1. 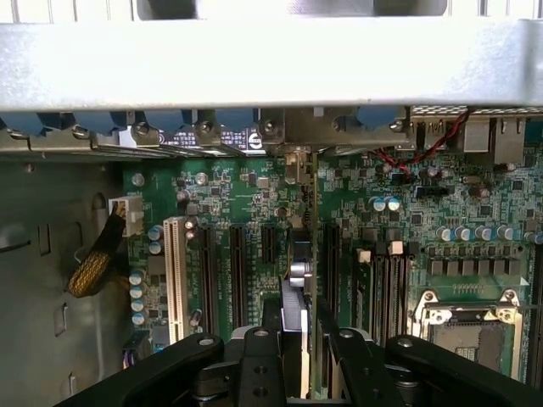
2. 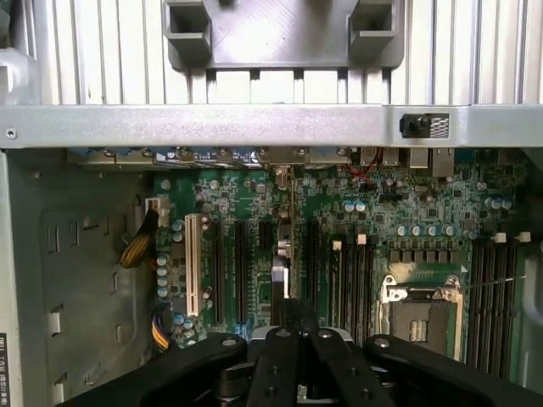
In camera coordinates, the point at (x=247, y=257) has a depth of 29 cm.
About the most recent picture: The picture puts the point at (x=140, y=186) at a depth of 27 cm.
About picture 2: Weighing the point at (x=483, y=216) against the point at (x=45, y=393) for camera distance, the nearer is the point at (x=45, y=393).
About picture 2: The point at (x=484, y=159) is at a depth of 28 cm.
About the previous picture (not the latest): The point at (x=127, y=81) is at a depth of 6 cm.
